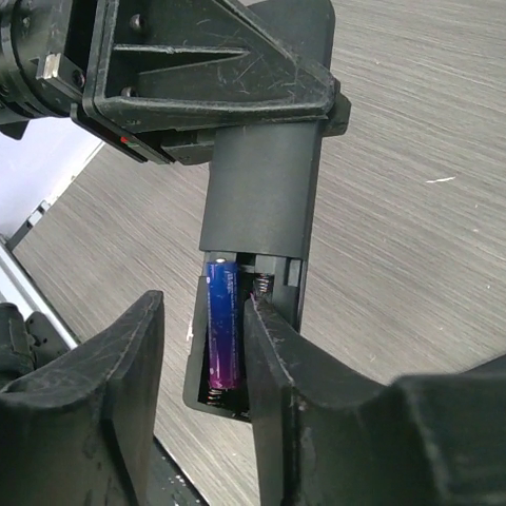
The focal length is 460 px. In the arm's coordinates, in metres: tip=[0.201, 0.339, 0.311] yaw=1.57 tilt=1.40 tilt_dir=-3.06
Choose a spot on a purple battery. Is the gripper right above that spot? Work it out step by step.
Purple battery: pixel (224, 355)
Going straight down, the gripper lands at: (205, 308)
Offset right in the picture ≈ 0.004 m
Offset up in the picture ≈ -0.014 m
Picture right, in the arm's axes = (cos(yaw), sin(yaw)) = (cos(1.57), sin(1.57)) = (0.001, 1.000)
Picture up, in the arm's axes = (-sin(yaw), cos(yaw)) = (-1.000, 0.001)
Move = offset right * picture right + offset up * picture up = 0.004 * (0.001, 1.000) + (-0.014) * (-1.000, 0.001) = (0.014, 0.004) m
Target = tip + move = (0.201, 0.339) + (0.014, 0.004) = (0.215, 0.343) m
Length of the move = sqrt(0.014^2 + 0.004^2) = 0.015 m
Lined up (within 0.02 m)? 0.015 < 0.02, so yes
